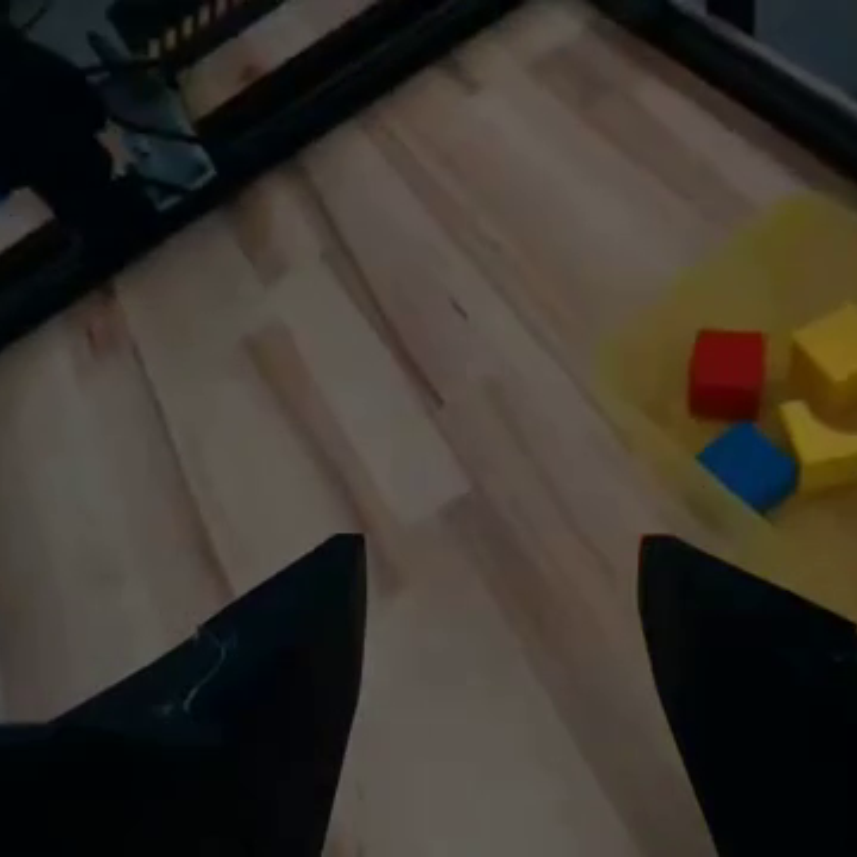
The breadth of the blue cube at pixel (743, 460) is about 3.5 cm.
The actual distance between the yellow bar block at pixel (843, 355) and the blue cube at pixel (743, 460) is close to 6.3 cm.
